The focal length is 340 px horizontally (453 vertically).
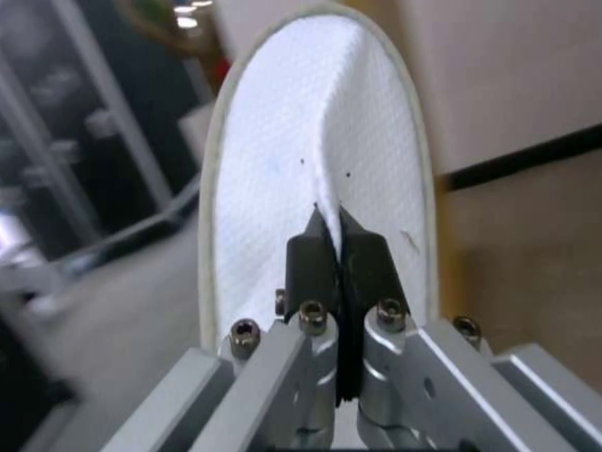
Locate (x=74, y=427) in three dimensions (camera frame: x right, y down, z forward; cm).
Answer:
(-78.7, 52.5, 116.0)

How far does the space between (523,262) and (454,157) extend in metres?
0.346

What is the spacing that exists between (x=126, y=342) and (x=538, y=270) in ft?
4.891

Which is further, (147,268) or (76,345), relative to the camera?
(147,268)

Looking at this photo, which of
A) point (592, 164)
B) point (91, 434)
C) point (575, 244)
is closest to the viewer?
point (575, 244)

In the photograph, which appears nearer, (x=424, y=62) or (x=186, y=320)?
(x=424, y=62)

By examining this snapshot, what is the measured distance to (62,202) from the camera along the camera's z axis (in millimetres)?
2186

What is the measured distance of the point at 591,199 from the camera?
0.790 m

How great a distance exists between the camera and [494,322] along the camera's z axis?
0.691m

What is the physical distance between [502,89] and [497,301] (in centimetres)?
46.0

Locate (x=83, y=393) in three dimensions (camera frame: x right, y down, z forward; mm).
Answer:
(-843, 485, 1292)

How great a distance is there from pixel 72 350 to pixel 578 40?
6.794 feet

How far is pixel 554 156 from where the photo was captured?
93.3cm

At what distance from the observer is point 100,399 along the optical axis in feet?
3.975

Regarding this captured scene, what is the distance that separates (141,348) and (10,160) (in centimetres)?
152.5

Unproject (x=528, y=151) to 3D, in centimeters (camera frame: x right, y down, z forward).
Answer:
(64.5, -15.9, 95.2)

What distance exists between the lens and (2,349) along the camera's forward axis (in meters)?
1.108

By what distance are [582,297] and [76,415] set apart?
59.63 inches

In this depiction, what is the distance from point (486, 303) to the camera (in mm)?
732

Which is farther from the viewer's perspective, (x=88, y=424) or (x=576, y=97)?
(x=88, y=424)

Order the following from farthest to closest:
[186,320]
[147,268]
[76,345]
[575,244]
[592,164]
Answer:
1. [147,268]
2. [76,345]
3. [186,320]
4. [592,164]
5. [575,244]

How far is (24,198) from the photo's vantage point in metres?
2.181

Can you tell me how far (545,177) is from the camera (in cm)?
91.9
